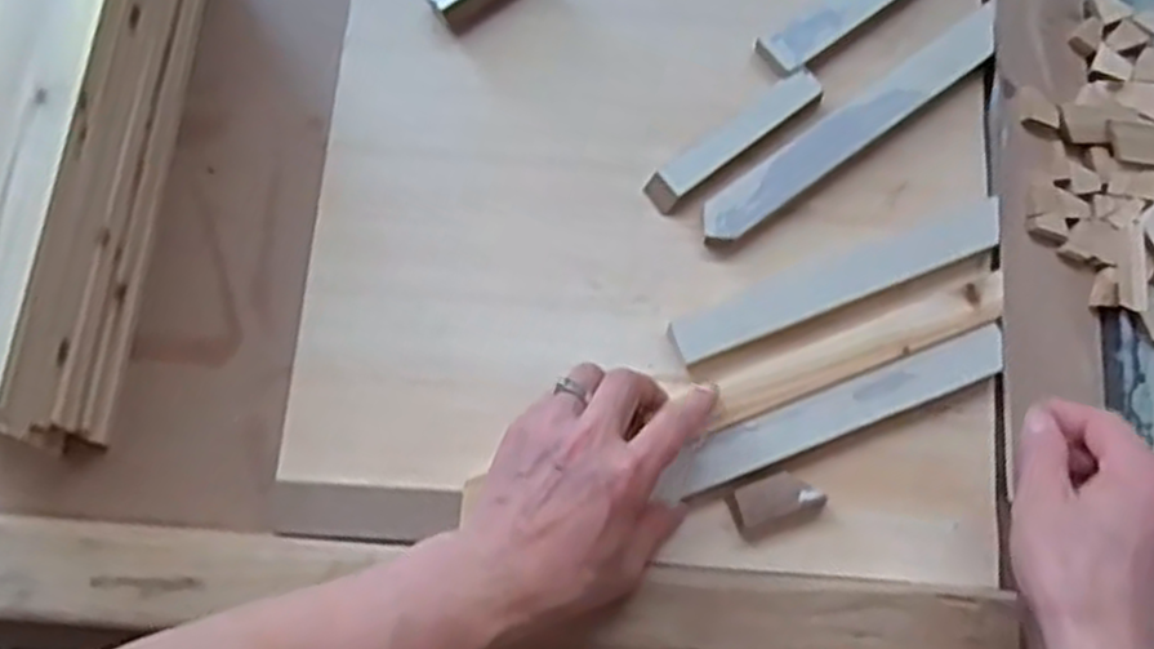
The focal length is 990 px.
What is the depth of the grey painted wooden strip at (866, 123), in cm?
63.1
